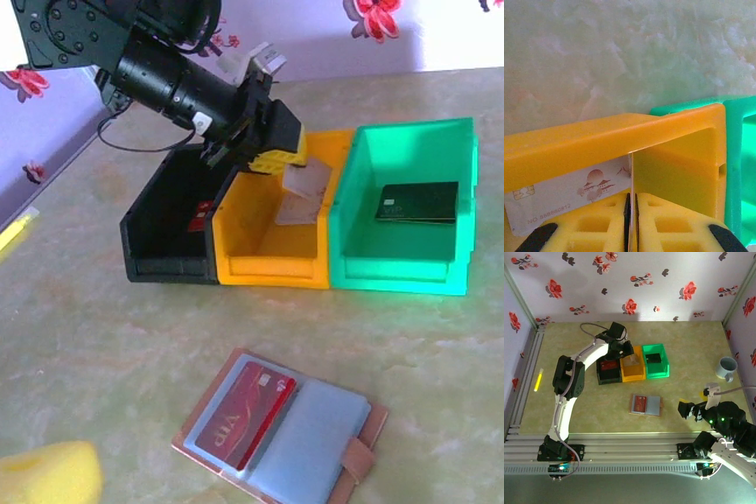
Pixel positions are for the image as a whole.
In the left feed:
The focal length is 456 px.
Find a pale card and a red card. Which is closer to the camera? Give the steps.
Pale card: pixel (310, 180), depth: about 49.2 cm
Red card: pixel (246, 408), depth: about 38.6 cm
Compare the depths: 38.6 < 49.2
Answer: red card
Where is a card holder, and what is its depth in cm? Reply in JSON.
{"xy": [281, 438], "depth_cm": 35.9}
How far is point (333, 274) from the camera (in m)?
0.418
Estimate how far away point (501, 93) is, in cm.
59.1
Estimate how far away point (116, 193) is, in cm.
69.8
